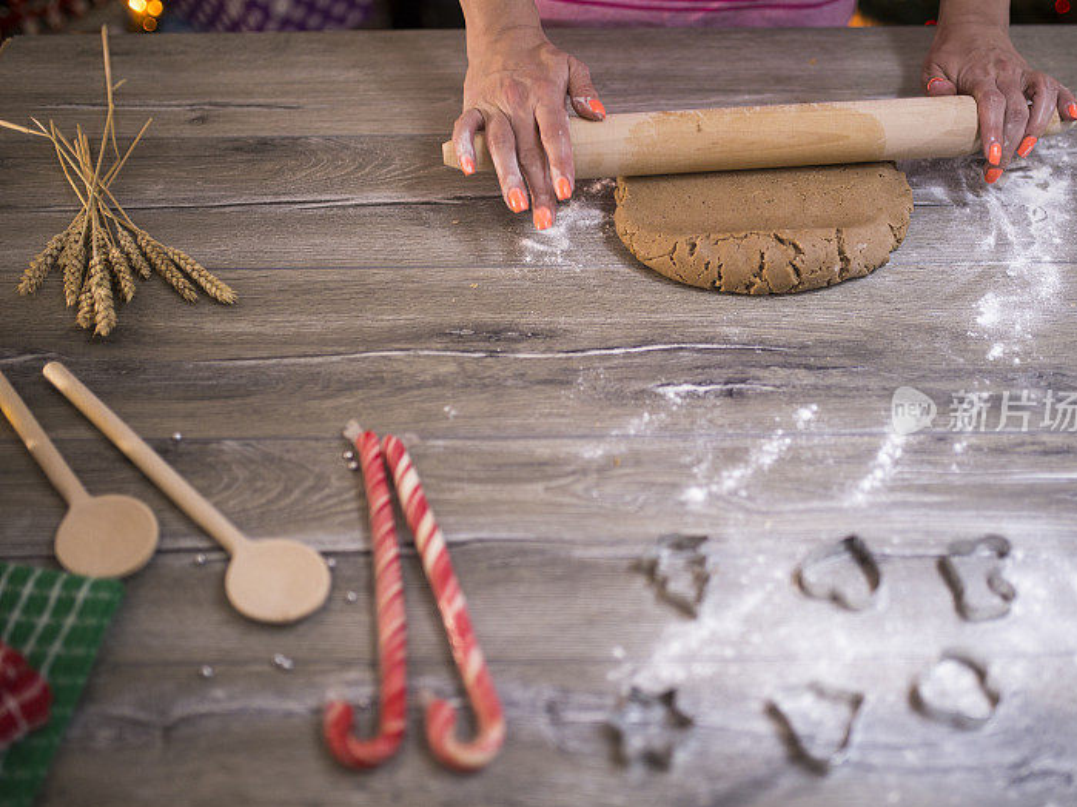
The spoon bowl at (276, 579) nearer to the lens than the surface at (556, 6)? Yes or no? Yes.
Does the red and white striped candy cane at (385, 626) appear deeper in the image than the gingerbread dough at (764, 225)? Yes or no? No.
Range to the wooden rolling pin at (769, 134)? About 77.0 centimetres.
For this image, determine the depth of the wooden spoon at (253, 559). About 60.1 centimetres.
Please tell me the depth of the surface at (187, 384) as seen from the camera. About 69.2 centimetres.
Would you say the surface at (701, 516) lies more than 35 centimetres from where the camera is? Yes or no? Yes.
